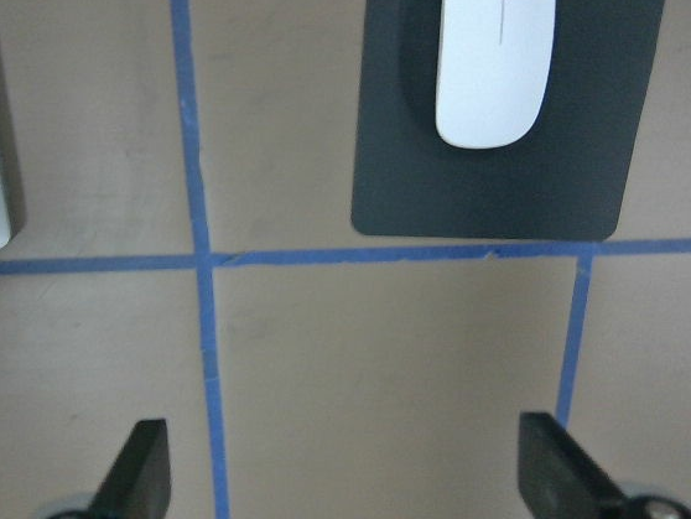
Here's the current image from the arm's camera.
If the hand keeps moving straight where it points, how far until the fingertips are level with the mouse (cm)?
Approximately 14.8 cm.
alignment move for the mouse (cm)?
8.8 cm right and 13.7 cm up to line up with the mouse.
